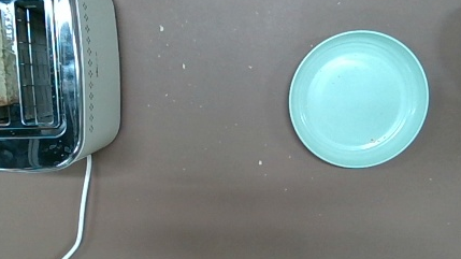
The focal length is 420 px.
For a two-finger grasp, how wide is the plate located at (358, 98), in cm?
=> 19.6 centimeters.
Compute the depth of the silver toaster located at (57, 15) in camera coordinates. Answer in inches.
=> 17.8 inches.
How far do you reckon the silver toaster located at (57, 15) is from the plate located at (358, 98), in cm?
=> 42.4 centimeters.
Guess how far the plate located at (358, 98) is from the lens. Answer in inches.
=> 24.0 inches.
